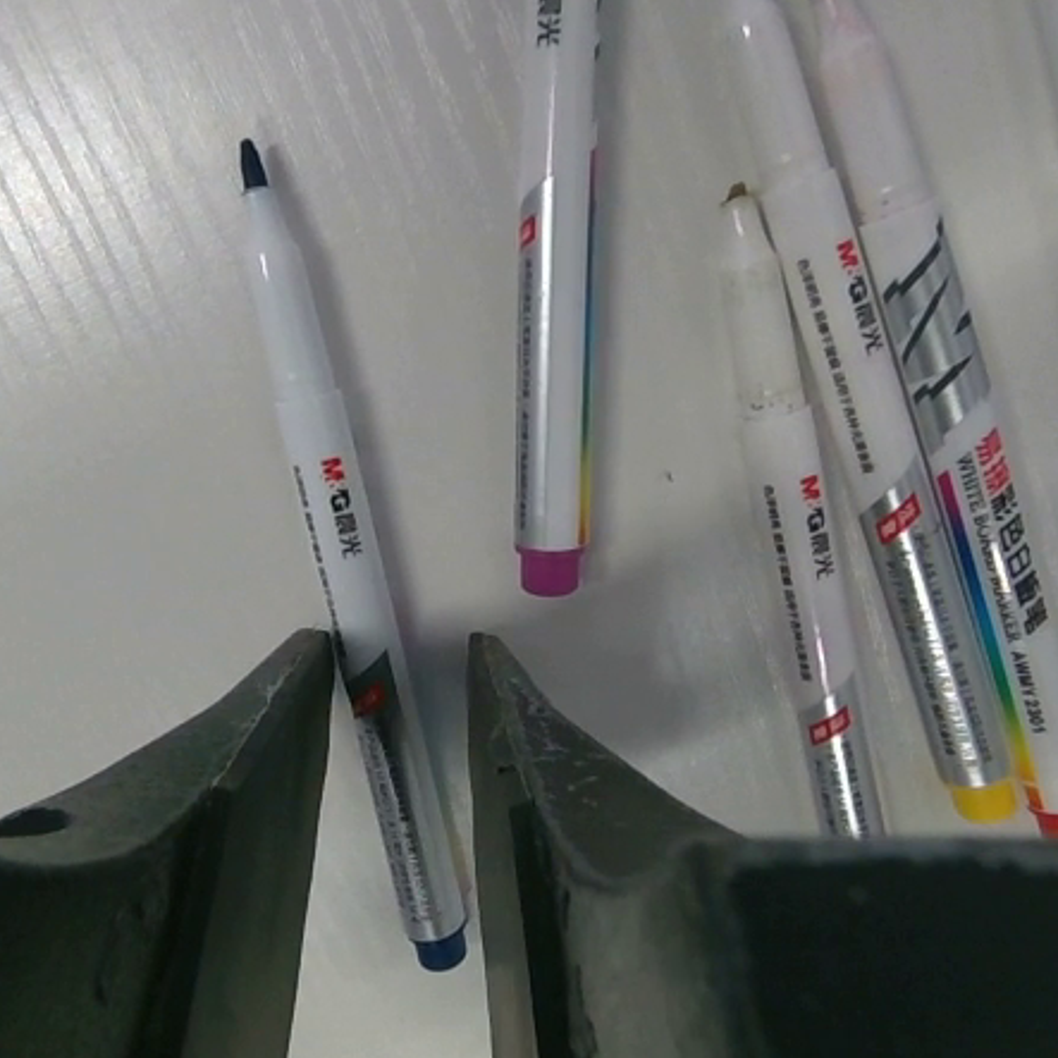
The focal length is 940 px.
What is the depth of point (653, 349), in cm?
13.3
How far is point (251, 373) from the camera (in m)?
0.140
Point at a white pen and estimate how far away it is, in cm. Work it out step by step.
Pixel: (311, 414)
Opposite edges: (245, 142), (447, 967)
Size in pixels = sqrt((447 - 245)^2 + (967 - 142)^2) = 849 px
Actual size ≈ 13.6 cm
Depth = focal length * actual size / size in pixels = 940 * 13.6 / 849 = 15.1 cm
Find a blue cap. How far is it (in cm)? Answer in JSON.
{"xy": [440, 956], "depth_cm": 16.1}
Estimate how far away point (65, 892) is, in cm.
4.5
